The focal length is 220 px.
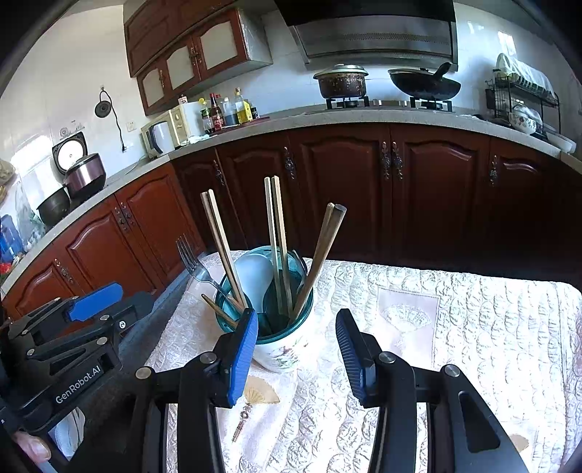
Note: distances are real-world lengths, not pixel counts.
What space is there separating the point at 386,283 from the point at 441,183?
0.63 metres

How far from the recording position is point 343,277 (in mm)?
357

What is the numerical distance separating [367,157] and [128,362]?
5.056ft

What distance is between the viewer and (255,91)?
1.19 meters

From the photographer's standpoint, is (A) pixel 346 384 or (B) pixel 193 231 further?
(B) pixel 193 231

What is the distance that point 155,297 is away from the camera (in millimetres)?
1168

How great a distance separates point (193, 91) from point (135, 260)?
4.076ft

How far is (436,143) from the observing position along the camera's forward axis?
59.9cm

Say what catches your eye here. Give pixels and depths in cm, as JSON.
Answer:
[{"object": "metal fork", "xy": [193, 262], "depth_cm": 24.7}, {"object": "white spoon", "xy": [255, 280], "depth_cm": 29.8}, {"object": "quilted pale cloth", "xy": [455, 346], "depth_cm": 25.0}]

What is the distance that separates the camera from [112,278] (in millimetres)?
894

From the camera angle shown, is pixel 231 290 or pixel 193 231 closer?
pixel 231 290

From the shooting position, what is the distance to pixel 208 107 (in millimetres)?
1117

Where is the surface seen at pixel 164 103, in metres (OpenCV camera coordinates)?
(-0.965, -1.163, 1.177)

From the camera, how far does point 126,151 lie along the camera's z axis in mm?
1219

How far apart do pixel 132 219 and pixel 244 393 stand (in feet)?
3.71

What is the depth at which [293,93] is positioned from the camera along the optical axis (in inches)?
44.77

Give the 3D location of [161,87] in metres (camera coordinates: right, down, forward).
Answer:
(-0.970, -1.263, 1.067)

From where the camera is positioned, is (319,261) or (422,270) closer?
(319,261)
